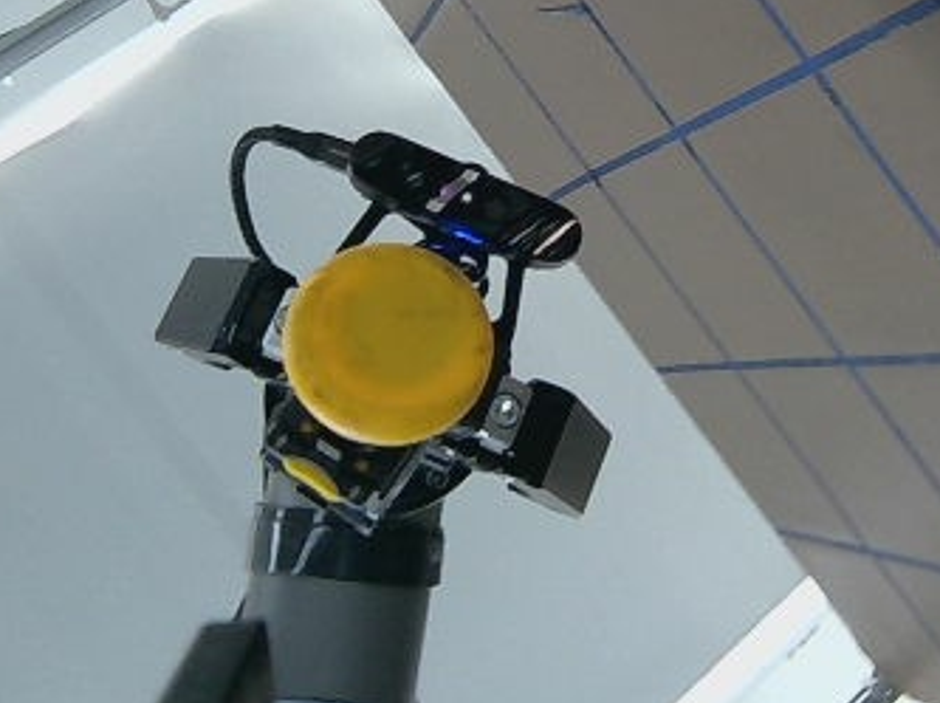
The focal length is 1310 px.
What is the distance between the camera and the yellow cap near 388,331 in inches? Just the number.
11.4

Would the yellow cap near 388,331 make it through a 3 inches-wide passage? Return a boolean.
True

